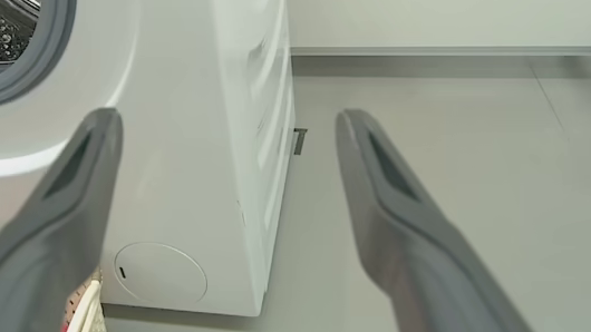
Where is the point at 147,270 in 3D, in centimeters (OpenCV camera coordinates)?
(-17.6, 12.1, 63.1)

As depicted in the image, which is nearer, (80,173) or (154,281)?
(80,173)

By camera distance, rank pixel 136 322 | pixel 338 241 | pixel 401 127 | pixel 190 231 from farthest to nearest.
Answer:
pixel 401 127 > pixel 338 241 > pixel 136 322 > pixel 190 231

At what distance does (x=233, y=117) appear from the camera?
1.682 ft

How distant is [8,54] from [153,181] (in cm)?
24.0

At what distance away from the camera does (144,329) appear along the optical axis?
0.685 m

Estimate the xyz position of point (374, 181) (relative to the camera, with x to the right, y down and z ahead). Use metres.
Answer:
(0.013, 0.002, 0.100)

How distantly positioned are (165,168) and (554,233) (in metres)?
0.556

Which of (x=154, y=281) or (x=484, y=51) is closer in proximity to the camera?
(x=154, y=281)

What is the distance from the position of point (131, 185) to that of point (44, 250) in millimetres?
500

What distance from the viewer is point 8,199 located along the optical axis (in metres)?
0.581

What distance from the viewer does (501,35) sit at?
1.092 meters

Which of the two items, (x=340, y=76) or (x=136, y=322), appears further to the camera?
(x=340, y=76)

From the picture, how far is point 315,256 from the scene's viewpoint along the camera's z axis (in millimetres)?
785

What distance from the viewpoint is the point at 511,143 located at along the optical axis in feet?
3.246

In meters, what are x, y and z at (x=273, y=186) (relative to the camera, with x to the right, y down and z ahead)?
(-0.036, 0.026, 0.766)

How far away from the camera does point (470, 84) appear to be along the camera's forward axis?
116.3cm

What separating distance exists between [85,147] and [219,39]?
376 mm

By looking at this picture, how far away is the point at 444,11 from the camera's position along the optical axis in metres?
1.074

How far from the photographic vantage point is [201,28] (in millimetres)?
448

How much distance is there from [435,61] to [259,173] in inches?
28.79

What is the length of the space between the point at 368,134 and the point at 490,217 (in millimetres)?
776

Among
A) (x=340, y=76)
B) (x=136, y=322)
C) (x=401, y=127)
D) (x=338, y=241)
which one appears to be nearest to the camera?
(x=136, y=322)
